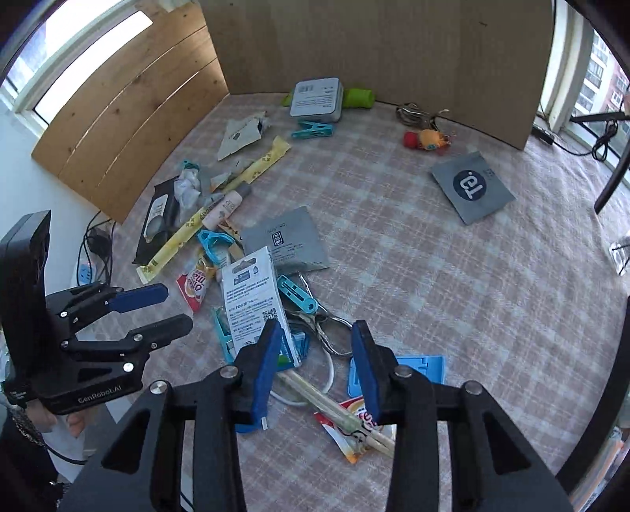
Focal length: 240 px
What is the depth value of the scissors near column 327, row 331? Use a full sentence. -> The z-distance from the camera to the scissors near column 327, row 331 is 20 centimetres.
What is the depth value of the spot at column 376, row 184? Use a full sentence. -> The z-distance from the camera to the spot at column 376, row 184 is 24 centimetres.
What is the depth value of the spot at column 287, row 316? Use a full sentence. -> The z-distance from the camera to the spot at column 287, row 316 is 21 centimetres.
